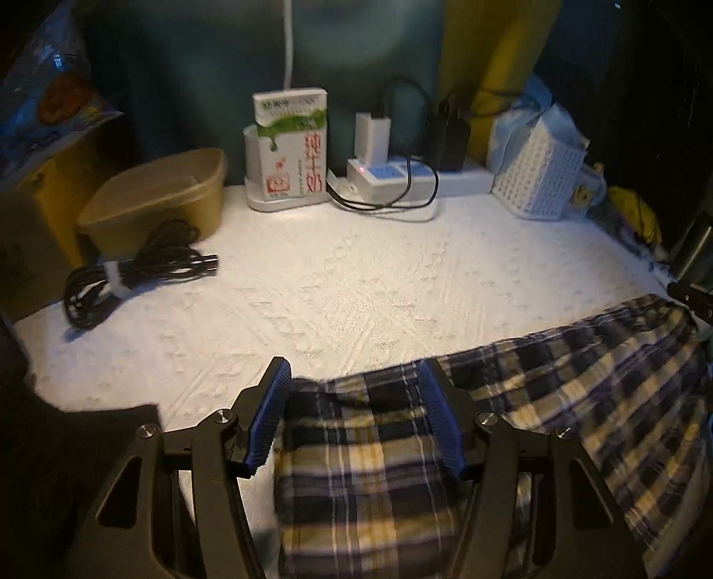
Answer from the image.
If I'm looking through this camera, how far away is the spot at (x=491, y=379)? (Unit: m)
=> Maybe 0.141 m.
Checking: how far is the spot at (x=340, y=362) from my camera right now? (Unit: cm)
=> Estimated at 16.4 cm.
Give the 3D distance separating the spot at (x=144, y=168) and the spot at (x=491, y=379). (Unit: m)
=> Looks like 0.373 m.
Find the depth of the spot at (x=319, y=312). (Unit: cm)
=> Around 18.6 cm.
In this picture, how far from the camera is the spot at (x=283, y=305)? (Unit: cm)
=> 18.7 cm from the camera.
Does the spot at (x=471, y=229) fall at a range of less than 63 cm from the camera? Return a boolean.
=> True
